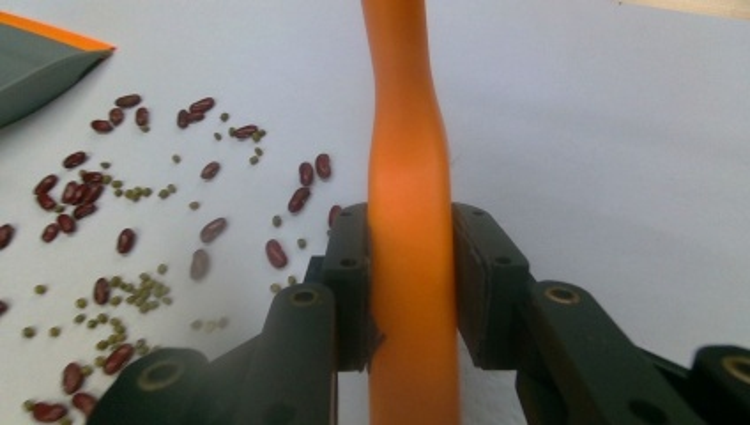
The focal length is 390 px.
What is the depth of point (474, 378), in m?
0.157
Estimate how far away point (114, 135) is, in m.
0.258
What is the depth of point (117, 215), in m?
0.226
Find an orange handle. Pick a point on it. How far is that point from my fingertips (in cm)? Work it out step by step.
Where the fingertips would meet: pixel (404, 241), depth ≈ 11.2 cm
Orange handle: pixel (413, 303), depth ≈ 8.7 cm
Ahead = object depth − fingertip depth = 8.7 − 11.2 = -2.5 cm
Right of the fingertips ≈ 0.0 cm
Down from the fingertips ≈ 1.2 cm
Straight-line distance = √(ahead² + right² + down²) = √((-2.5)² + 0.0² + 1.2²) = 2.8 cm
